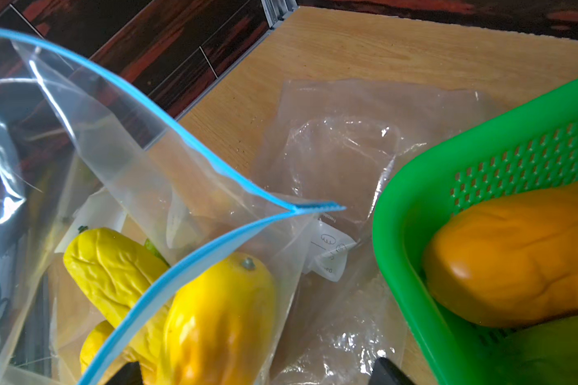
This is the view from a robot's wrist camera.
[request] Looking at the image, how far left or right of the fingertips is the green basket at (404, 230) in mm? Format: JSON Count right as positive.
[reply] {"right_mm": 100}
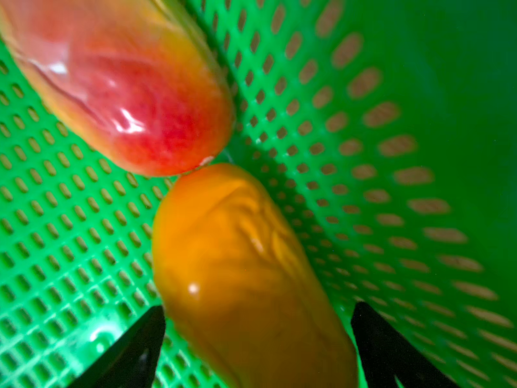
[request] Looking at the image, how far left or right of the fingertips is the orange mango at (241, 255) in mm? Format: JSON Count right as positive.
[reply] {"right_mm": -5}
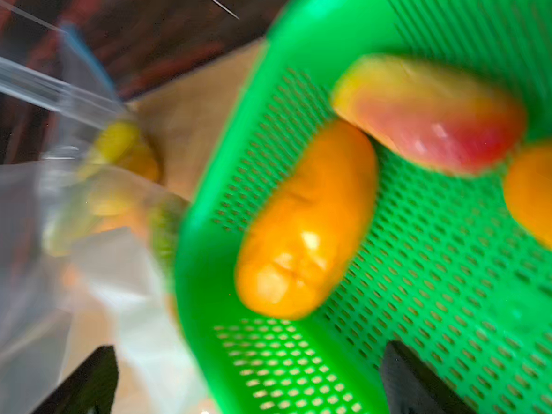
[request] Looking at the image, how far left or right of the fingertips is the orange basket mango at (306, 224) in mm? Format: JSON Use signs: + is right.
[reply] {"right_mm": 43}
